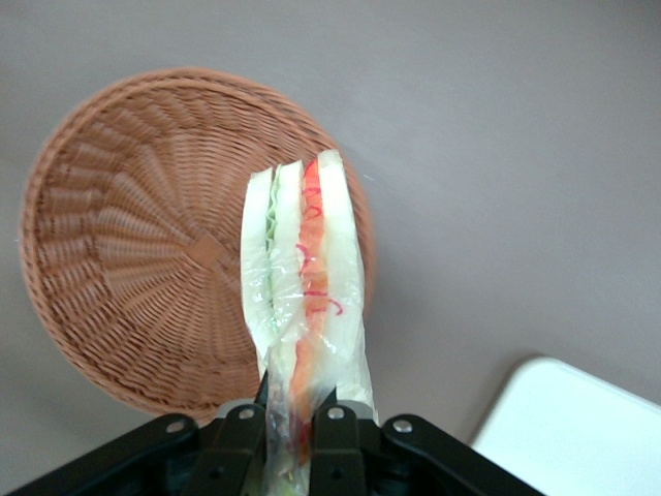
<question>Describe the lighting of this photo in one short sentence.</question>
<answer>The lighting is soft and fairly even, with only faint shadows.</answer>
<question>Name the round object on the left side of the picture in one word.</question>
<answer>Basket</answer>
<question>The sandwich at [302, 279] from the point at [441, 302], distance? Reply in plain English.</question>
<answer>Estimated: 260 millimetres.</answer>
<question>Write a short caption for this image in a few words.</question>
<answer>Gripper holding a wrapped sandwich over a basket</answer>
